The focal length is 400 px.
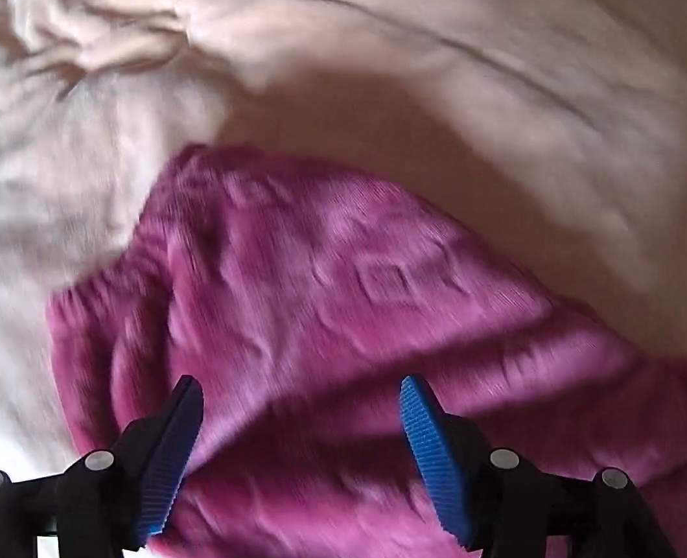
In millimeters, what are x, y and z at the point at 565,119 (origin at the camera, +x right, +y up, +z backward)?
(170, 118, -250)

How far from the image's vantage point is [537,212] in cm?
24.1

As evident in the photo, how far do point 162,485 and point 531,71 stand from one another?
0.333m

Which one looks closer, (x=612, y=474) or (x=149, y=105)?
(x=612, y=474)

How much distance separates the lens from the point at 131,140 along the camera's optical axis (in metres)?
0.241

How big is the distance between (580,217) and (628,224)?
1.92 inches

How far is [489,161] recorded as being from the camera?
9.67 inches

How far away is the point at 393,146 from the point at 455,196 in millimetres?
52

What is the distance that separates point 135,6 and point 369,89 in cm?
22.7

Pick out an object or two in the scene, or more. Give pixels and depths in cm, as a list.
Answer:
- pink bed (371, 65): 25.2 cm

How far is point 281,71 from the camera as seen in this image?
0.838 ft

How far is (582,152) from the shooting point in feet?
0.808

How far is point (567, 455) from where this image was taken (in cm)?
14.8

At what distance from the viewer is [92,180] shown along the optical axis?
0.237 metres

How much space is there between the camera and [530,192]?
0.796ft

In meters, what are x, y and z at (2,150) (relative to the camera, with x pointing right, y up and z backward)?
(-0.292, 0.115, -0.237)

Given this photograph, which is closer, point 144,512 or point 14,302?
point 144,512
